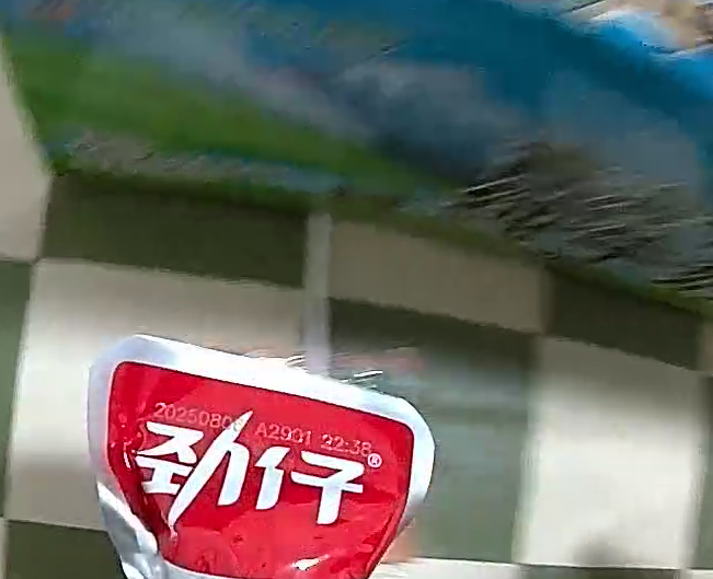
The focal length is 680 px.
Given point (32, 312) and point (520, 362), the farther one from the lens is point (520, 362).
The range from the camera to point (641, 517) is 23 centimeters.
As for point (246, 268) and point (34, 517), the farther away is point (246, 268).
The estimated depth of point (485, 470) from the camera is 21 centimeters.
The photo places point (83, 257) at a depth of 19 centimeters.
